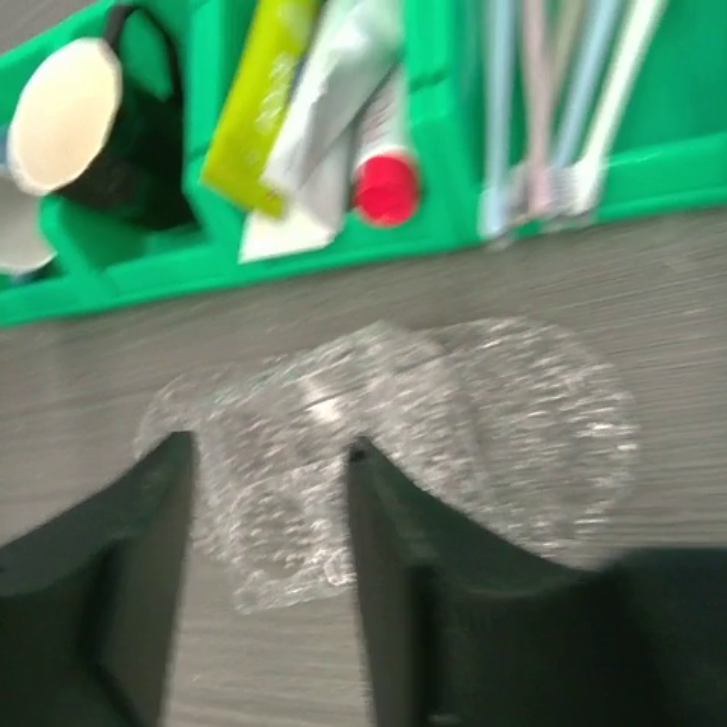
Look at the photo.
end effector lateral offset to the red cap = 5.1 centimeters to the right
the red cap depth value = 28.4 centimeters
